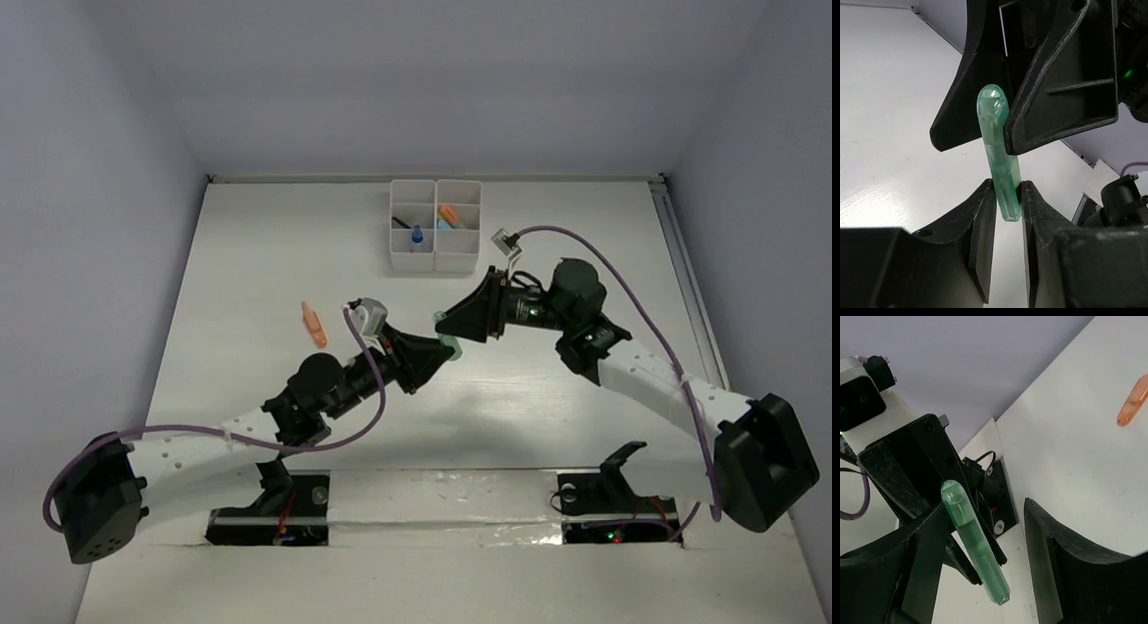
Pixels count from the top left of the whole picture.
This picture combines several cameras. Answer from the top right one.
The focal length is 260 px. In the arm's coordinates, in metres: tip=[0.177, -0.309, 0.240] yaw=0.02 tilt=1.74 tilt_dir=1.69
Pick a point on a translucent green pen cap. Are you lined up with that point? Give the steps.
Translucent green pen cap: at (1001, 159)
Going straight down, the gripper lands at: (1008, 184)
Offset right in the image: about -0.017 m
Offset up in the image: about -0.014 m (measured in the arm's xy plane; from this camera angle, the point appears above the landing spot)
Image right, in the arm's axes = (cos(yaw), sin(yaw)) = (cos(0.02), sin(0.02)) = (1.000, 0.020)
Image up, in the arm's axes = (-sin(yaw), cos(yaw)) = (-0.020, 1.000)
Move = offset right * image right + offset up * image up = -0.017 * (1.000, 0.020) + (-0.014) * (-0.020, 1.000) = (-0.017, -0.014) m
Goal = tip + move = (0.177, -0.309) + (-0.017, -0.014) = (0.160, -0.323) m
Length of the move = sqrt((-0.017)^2 + (-0.014)^2) = 0.022 m
Lined up (within 0.02 m)? 0.022 >= 0.02, so no
